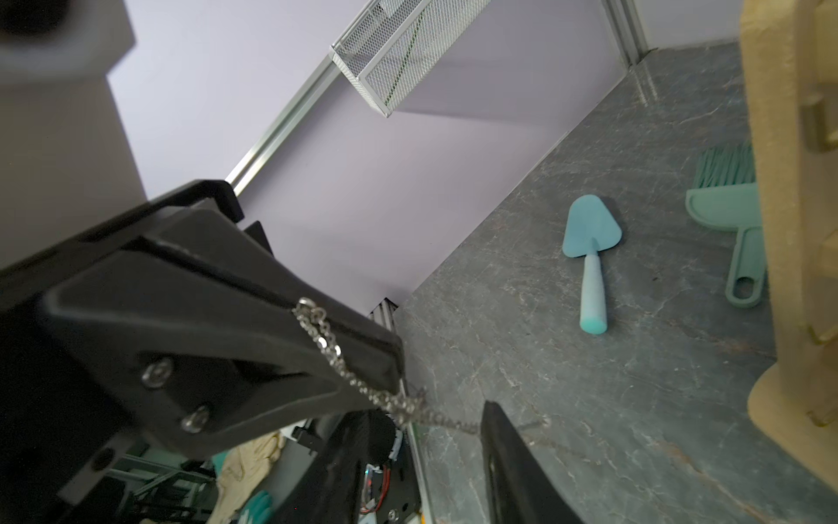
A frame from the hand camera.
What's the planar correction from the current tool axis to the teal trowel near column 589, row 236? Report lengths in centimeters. The gripper should go 22.6 cm right and 7.0 cm down.
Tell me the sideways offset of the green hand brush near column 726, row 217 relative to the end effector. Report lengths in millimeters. Should be 312 mm right.
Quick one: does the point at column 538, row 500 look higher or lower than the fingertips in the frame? In the frame, the point at column 538, row 500 appears lower than the fingertips.
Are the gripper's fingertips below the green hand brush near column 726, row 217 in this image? Yes.
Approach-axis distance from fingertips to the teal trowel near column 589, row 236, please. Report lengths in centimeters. About 30.6 cm.
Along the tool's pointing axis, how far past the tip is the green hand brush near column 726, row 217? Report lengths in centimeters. 22.5 cm forward.
